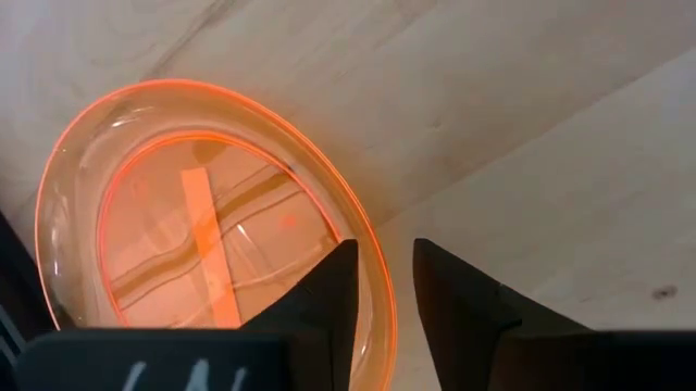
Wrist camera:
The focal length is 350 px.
Prompt: Depth order question: does point [582, 255] come after point [131, 138] going away from the camera? Return a boolean.
Response: False

Prompt: Tell me the distance from the viewpoint to point [337, 279].
Response: Close to 77 millimetres.

Prompt: Please report the distance between the lens and point [372, 148].
Response: About 105 millimetres.

Prompt: Depth reading at point [8, 108]?
Response: Maybe 141 millimetres.

Prompt: Estimate how far point [372, 148] lies from point [393, 180] in the physical scene.
Response: approx 12 millimetres

Prompt: Depth reading at point [641, 26]?
Response: That's 83 millimetres.

Prompt: From the camera, how far is point [393, 180]?
Response: It's 105 millimetres away.

